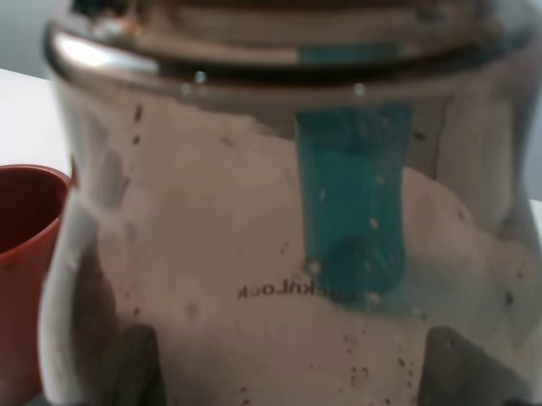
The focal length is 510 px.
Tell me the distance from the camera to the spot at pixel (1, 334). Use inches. about 7.8 inches
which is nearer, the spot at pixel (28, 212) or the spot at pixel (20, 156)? the spot at pixel (28, 212)
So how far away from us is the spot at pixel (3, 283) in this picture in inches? about 7.6 inches
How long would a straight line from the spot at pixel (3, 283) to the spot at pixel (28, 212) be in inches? about 2.7 inches
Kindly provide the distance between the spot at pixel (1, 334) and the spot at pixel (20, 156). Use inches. about 8.6 inches
